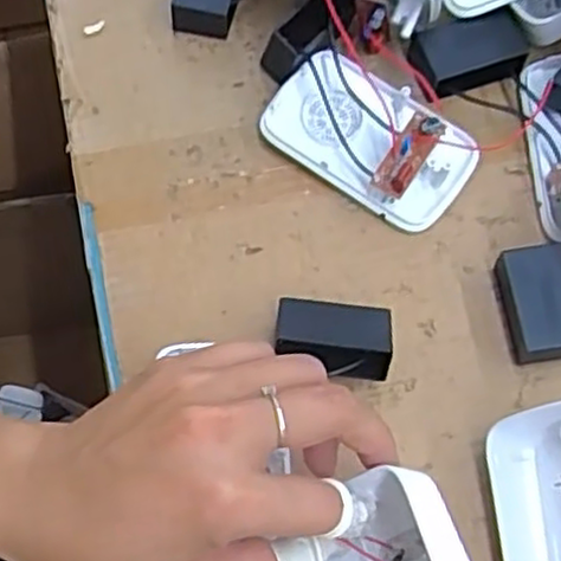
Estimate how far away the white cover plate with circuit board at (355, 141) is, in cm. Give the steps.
Opposite edges: (284, 82), (458, 196)
Physical size ≈ 9.8 cm
Size in pixels = √((458 − 284)² + (196 − 82)²) = 208 px
Focal length ≈ 800 px
Depth = focal length × physical size ÷ size in pixels = 800 × 9.8 ÷ 208 = 37.7 cm
